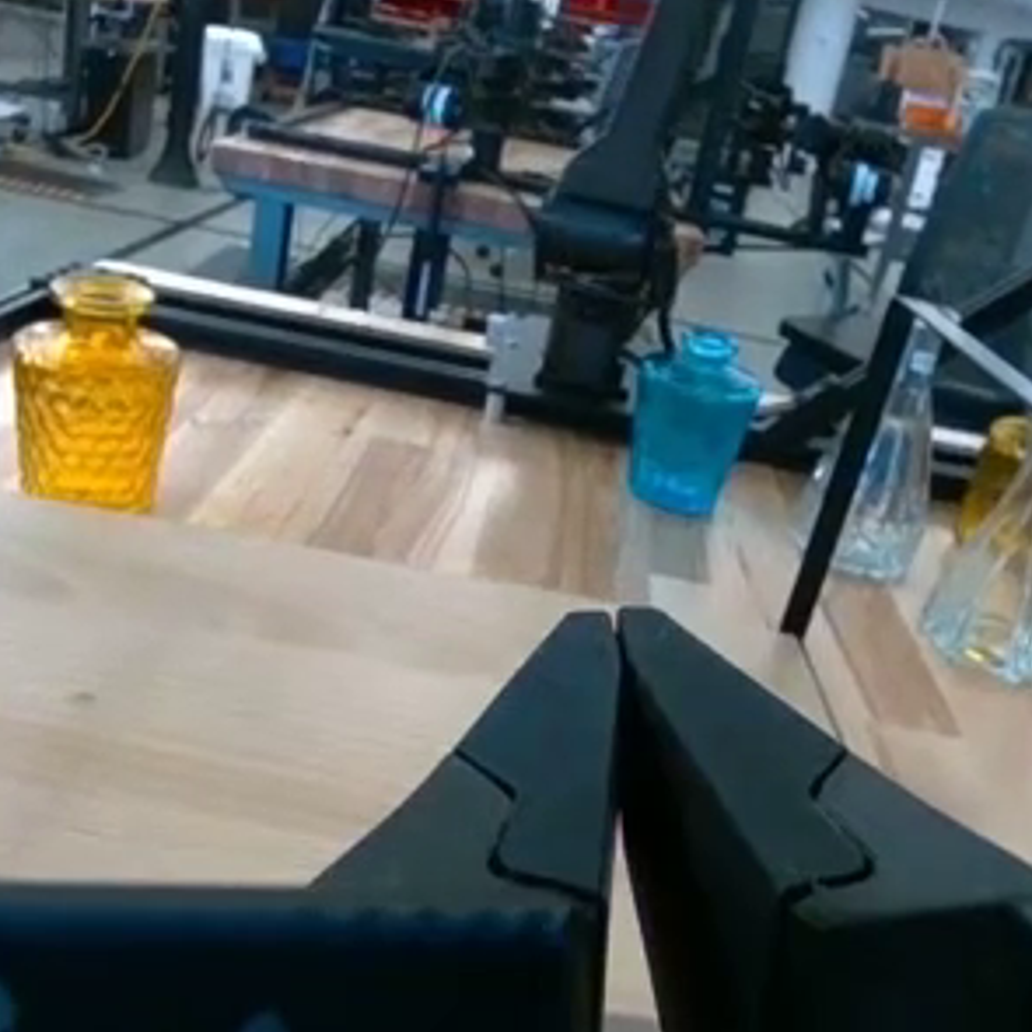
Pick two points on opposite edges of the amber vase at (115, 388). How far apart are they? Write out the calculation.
Real size ~ 6.6 cm
Edges: (19, 388), (173, 388)
Size in pixels = 173 - 19 = 154 px
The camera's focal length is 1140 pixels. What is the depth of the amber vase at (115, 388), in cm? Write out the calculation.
Distance = focal length * real size / size in pixels = 1140 * 6.6 / 154 = 48.9 cm
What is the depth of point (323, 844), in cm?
28.4
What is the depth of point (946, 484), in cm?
78.7
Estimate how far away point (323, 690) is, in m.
0.35
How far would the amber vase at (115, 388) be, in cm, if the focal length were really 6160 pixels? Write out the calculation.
Distance = focal length * real size / size in pixels = 6160 * 6.6 / 154 = 264.0 cm
